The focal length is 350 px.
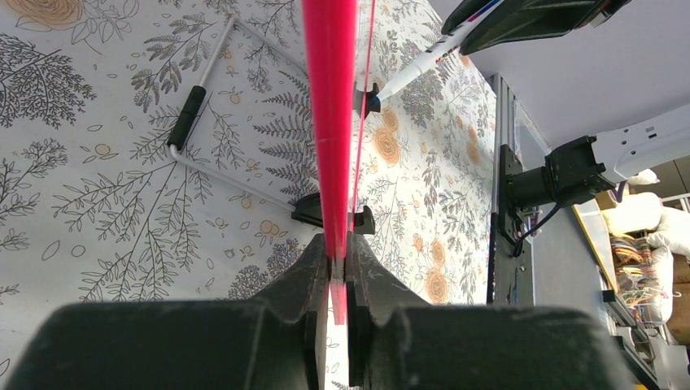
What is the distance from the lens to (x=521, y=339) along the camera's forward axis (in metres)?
0.032

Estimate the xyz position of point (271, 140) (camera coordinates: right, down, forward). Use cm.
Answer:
(-6.4, -4.9, 29.8)

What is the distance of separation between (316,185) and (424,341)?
0.290 metres

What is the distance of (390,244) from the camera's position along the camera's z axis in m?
0.367

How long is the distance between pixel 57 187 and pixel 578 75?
2.948 ft

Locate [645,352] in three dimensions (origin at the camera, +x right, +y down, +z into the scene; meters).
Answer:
(0.787, 0.405, 0.912)

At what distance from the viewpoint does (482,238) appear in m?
0.510

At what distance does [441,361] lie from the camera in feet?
0.101

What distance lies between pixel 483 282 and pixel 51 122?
0.479 meters

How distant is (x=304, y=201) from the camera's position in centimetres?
29.6

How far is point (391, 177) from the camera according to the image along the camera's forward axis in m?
0.399

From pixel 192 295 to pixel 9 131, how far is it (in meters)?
0.132

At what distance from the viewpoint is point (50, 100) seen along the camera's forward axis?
0.200 meters

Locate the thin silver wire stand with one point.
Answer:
(186, 116)

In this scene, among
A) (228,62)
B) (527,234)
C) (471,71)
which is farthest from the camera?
(471,71)

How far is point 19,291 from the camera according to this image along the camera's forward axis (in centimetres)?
17.0

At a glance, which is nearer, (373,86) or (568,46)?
(373,86)

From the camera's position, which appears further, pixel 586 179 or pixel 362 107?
pixel 586 179
